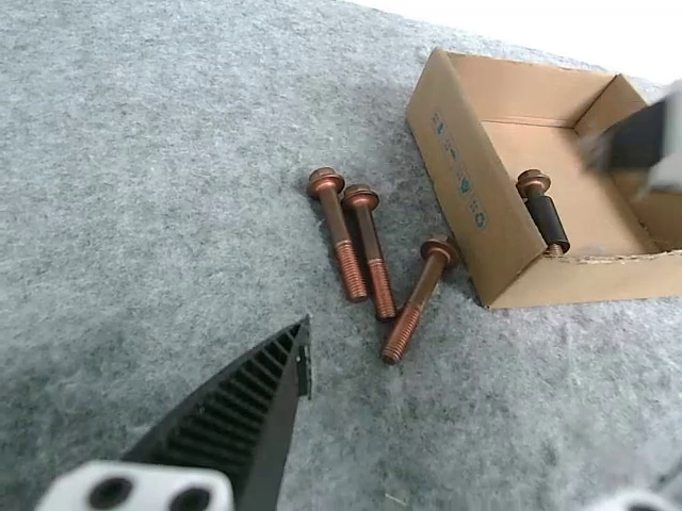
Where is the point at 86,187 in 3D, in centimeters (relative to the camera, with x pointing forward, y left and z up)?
(23.2, 12.2, 3.2)

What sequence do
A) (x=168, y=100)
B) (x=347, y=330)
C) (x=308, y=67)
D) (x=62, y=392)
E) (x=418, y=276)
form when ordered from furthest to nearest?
1. (x=308, y=67)
2. (x=168, y=100)
3. (x=418, y=276)
4. (x=347, y=330)
5. (x=62, y=392)

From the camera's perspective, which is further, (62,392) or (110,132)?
(110,132)

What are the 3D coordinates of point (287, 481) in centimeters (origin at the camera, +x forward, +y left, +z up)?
(17.6, 1.9, -8.3)

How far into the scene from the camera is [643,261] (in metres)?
0.231

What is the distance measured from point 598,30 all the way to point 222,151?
384mm

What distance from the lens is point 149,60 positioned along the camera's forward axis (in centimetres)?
30.2

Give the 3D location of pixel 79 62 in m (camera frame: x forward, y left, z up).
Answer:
(0.285, 0.154, 0.114)

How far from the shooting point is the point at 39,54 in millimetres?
281

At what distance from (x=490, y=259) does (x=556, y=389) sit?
0.225 feet

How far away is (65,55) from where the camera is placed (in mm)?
285

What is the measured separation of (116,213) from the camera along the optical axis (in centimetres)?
22.7

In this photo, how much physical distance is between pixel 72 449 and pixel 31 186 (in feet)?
0.416

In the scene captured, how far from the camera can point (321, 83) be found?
1.090 ft

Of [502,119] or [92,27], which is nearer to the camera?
[92,27]

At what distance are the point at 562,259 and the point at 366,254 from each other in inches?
3.51

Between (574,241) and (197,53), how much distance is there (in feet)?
0.882

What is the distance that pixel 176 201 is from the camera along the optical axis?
24.0 centimetres

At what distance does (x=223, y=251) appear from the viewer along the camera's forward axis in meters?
0.229

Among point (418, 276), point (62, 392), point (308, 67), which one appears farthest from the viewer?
point (308, 67)

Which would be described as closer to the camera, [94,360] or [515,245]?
[94,360]

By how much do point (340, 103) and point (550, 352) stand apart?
0.661ft

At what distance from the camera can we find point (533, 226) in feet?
0.704
